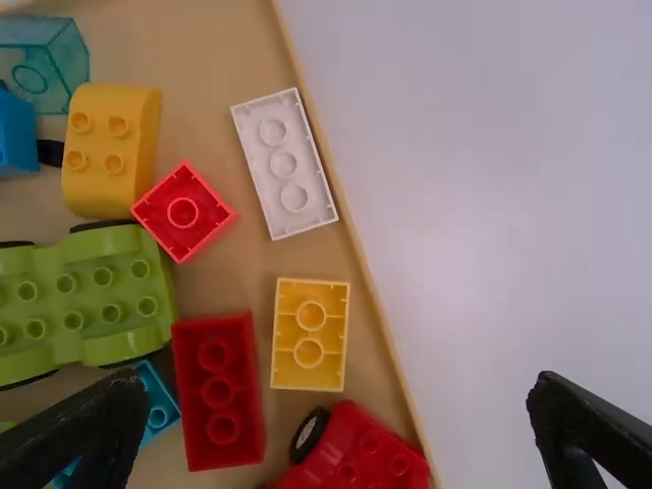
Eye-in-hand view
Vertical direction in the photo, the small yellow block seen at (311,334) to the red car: down.
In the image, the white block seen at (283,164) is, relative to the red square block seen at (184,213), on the right.
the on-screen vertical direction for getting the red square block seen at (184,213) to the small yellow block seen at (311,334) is down
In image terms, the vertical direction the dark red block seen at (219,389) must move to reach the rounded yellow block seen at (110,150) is up.
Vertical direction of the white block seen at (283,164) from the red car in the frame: up
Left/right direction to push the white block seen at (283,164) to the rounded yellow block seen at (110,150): left.
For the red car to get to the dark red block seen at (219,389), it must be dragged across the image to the left.
